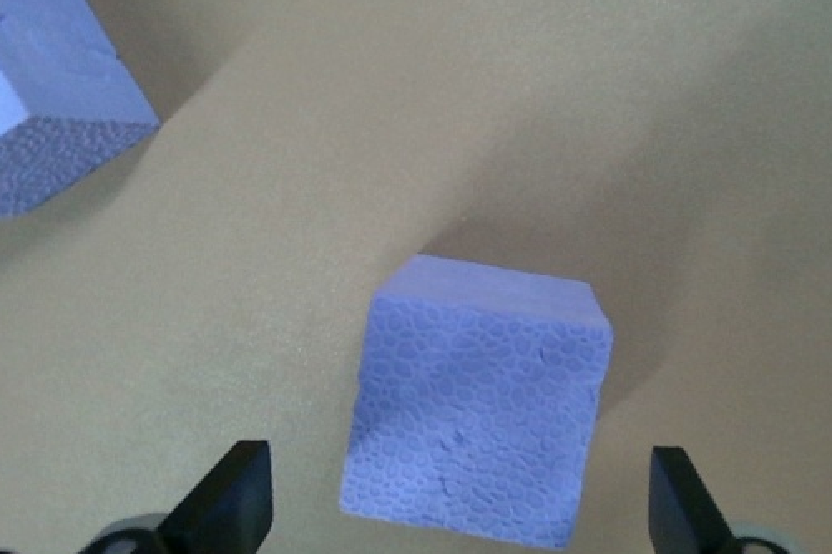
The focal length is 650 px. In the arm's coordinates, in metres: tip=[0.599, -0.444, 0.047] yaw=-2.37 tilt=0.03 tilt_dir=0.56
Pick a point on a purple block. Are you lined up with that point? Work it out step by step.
Purple block: at (477, 403)
Where the gripper would land: (461, 479)
Gap right in the picture ≈ 0.006 m
Gap up in the picture ≈ 0.022 m
Picture right, in the arm's axes = (cos(yaw), sin(yaw)) = (cos(-2.37), sin(-2.37)) = (-0.717, -0.697)
Picture up, in the arm's axes = (-sin(yaw), cos(yaw)) = (0.697, -0.717)
Move = gap right · picture right + gap up · picture up = 0.006 · (-0.717, -0.697) + 0.022 · (0.697, -0.717) = (0.011, -0.020) m
Target = tip + move = (0.599, -0.444) + (0.011, -0.020) = (0.610, -0.464) m
Length of the move = √(0.011² + (-0.020)²) = 0.023 m
Lined up (within 0.02 m)? 0.023 ≥ 0.02, so no
